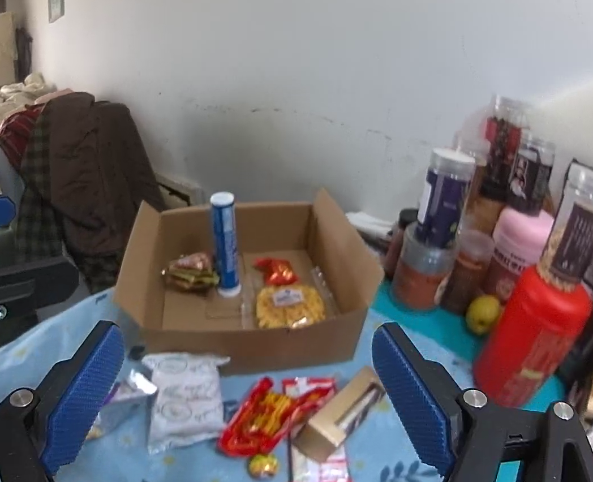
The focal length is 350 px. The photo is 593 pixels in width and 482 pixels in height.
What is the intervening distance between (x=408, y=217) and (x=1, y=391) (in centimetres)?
59.6

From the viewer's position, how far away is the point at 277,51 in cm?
68.3

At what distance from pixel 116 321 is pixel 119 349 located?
34.8 cm

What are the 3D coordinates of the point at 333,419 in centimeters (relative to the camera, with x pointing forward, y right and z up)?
(27.3, 3.6, -15.4)

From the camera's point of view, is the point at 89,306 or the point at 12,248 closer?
the point at 89,306

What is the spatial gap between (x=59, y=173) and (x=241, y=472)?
2.569 feet

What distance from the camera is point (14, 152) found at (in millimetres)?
628

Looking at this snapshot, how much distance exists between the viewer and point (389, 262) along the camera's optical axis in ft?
1.836

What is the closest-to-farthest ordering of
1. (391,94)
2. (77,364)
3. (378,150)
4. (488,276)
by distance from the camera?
(77,364), (488,276), (391,94), (378,150)

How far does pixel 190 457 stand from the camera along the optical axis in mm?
270

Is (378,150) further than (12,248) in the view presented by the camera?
No

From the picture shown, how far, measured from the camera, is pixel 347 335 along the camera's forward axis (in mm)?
365

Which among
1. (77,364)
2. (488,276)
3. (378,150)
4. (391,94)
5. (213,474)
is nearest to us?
(77,364)

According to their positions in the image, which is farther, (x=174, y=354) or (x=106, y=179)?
(x=106, y=179)

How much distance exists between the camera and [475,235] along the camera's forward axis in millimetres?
461

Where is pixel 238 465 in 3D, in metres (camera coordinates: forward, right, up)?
(0.272, -0.046, -0.209)

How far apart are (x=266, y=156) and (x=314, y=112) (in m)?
0.183

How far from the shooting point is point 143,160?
3.045ft

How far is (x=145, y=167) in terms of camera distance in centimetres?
93.8

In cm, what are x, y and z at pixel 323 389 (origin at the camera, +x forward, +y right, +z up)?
(31.0, 2.9, -14.1)

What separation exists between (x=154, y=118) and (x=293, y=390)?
103.2cm

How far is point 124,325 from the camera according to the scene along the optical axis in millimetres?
395

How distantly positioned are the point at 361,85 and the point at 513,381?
547mm
